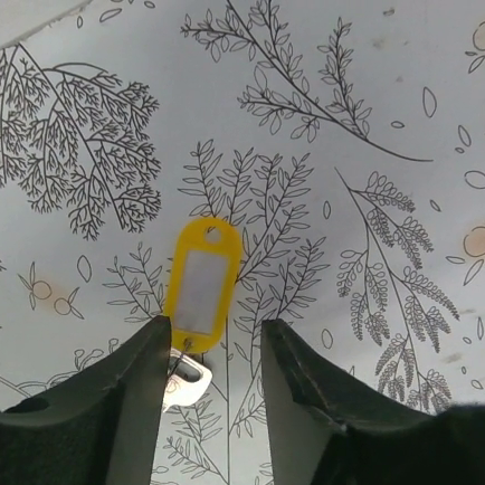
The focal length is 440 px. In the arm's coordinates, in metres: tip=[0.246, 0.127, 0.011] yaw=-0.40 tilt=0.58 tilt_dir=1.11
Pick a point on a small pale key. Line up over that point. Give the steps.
Small pale key: pixel (184, 387)
Where the gripper would land: (212, 321)
Error right in the picture ≈ -0.011 m
Error up in the picture ≈ -0.026 m
Picture right, in the arm's axes = (cos(yaw), sin(yaw)) = (cos(-0.40), sin(-0.40)) = (0.921, -0.389)
Picture up, in the arm's axes = (-sin(yaw), cos(yaw)) = (0.389, 0.921)
Move = error right × picture right + error up × picture up = -0.011 × (0.921, -0.389) + (-0.026) × (0.389, 0.921) = (-0.020, -0.020) m
Target = tip + move = (0.246, 0.127) + (-0.020, -0.020) = (0.226, 0.107) m
Length of the move = √((-0.020)² + (-0.020)²) = 0.028 m
Already lined up (within 0.02 m)? 0.028 ≥ 0.02, so no
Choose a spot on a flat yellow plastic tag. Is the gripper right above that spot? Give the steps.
Flat yellow plastic tag: pixel (200, 281)
Where the gripper would land: (212, 321)
Error right in the picture ≈ -0.004 m
Error up in the picture ≈ 0.016 m
Picture right, in the arm's axes = (cos(yaw), sin(yaw)) = (cos(-0.40), sin(-0.40)) = (0.921, -0.389)
Picture up, in the arm's axes = (-sin(yaw), cos(yaw)) = (0.389, 0.921)
Move = error right × picture right + error up × picture up = -0.004 × (0.921, -0.389) + 0.016 × (0.389, 0.921) = (0.003, 0.016) m
Target = tip + move = (0.246, 0.127) + (0.003, 0.016) = (0.249, 0.143) m
Length of the move = √(0.003² + 0.016²) = 0.016 m
Lined up (within 0.02 m)? 0.016 < 0.02, so yes
